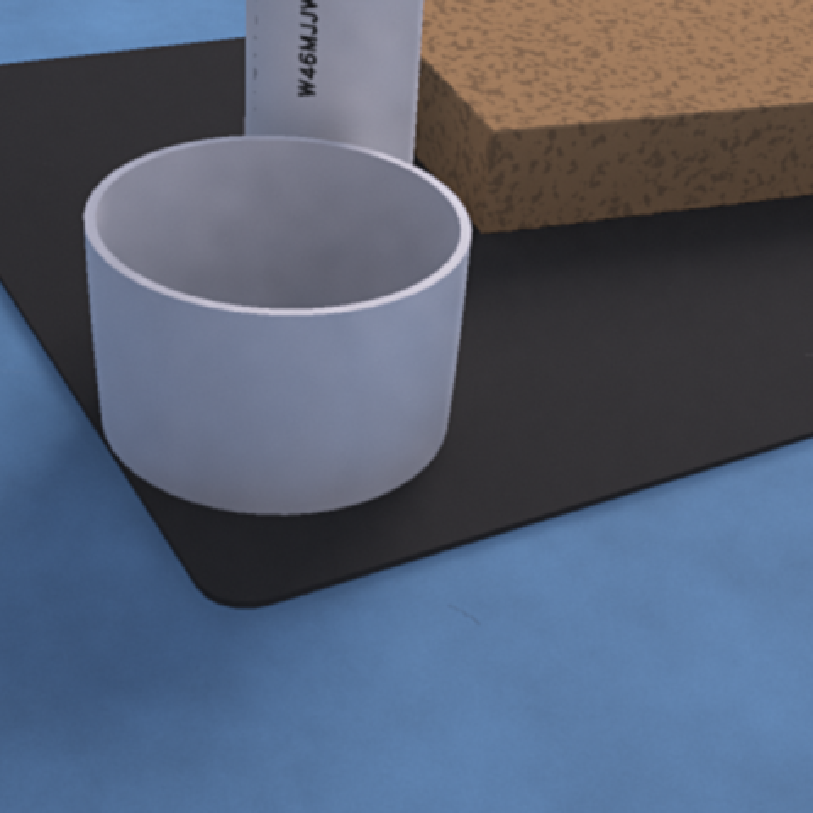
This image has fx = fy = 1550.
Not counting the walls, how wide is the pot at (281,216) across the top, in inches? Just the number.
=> 3.8
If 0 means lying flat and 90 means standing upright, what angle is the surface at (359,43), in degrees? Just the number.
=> 90
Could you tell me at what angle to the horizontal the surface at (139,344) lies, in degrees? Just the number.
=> 89
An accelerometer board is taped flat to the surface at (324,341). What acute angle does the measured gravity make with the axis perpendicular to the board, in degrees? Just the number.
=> 90
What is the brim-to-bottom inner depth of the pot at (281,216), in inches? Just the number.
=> 2.3
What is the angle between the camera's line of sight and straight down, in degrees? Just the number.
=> 56
